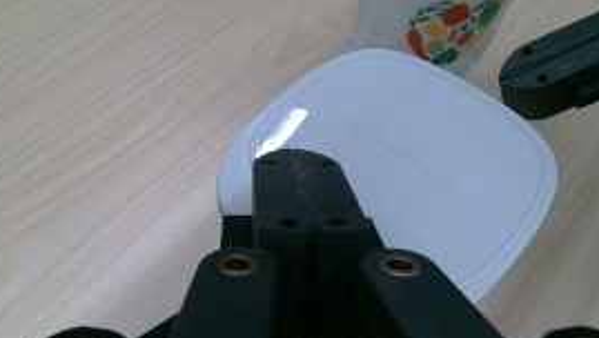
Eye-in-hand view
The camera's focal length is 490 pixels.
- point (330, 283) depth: 3.2 in
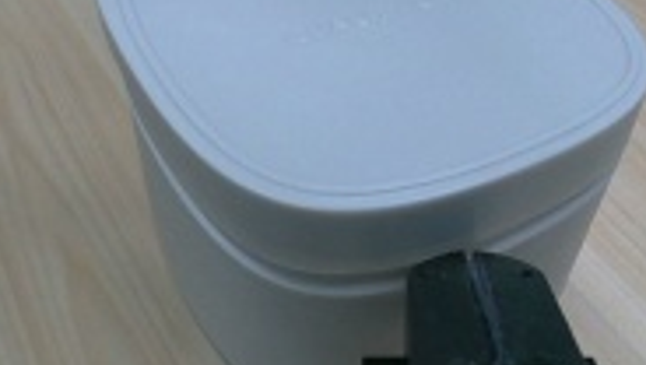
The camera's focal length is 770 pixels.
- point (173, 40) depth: 4.5 in
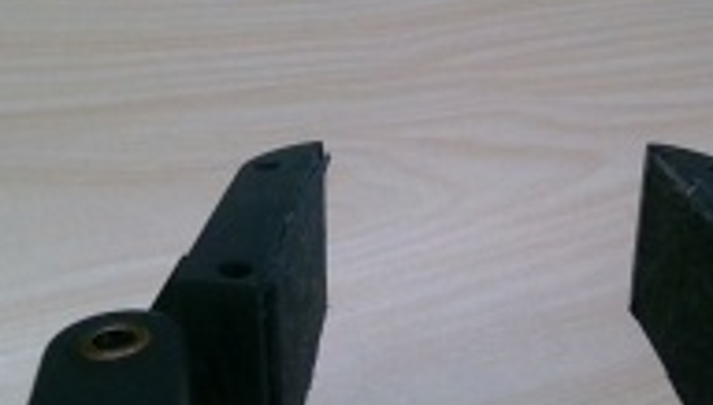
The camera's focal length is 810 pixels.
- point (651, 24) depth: 13.4 in
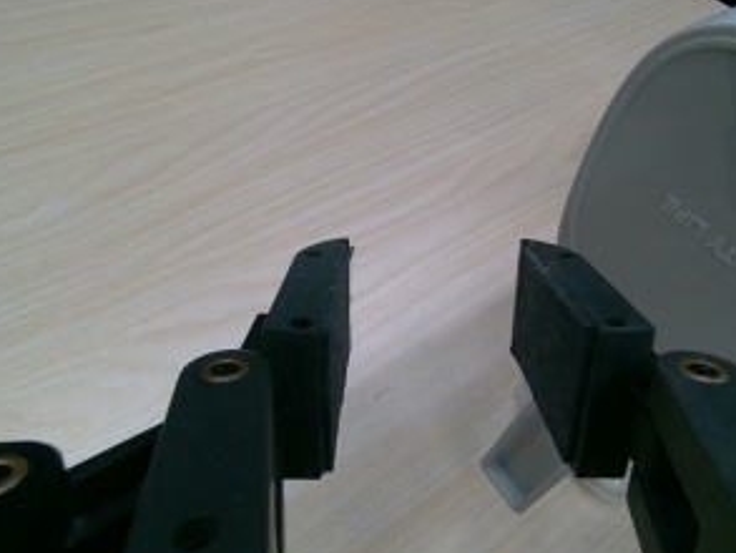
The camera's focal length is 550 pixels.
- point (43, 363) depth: 9.1 in
